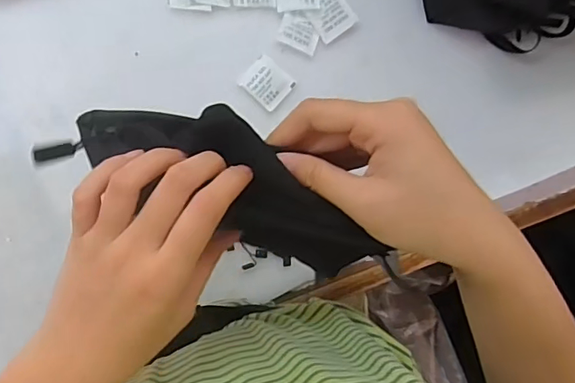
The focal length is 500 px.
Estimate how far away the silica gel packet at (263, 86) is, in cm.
45.8
